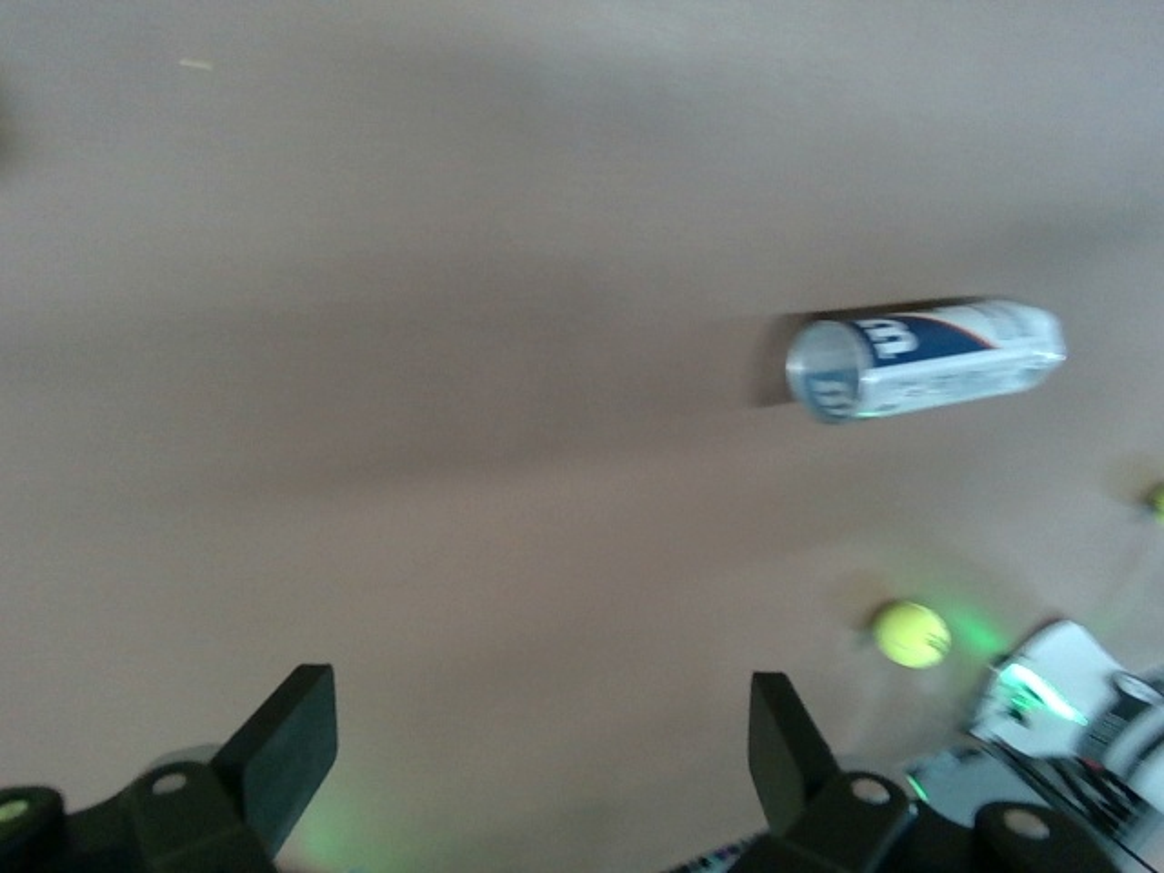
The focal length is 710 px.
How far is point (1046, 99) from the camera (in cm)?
50.9
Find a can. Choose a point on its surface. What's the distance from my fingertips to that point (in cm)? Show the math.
Where the fingertips would meet: pixel (543, 710), depth ≈ 16.4 cm
Can: pixel (915, 359), depth ≈ 50.6 cm
Ahead = object depth - fingertip depth = 50.6 - 16.4 = 34.2 cm
Right of the fingertips ≈ 24.7 cm
Down from the fingertips ≈ -12.4 cm
Total distance = sqrt(ahead^2 + right^2 + down^2) = sqrt(34.2^2 + 24.7^2 + (-12.4)^2) = 44.0 cm
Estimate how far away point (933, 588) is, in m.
0.79
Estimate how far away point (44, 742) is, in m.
0.43
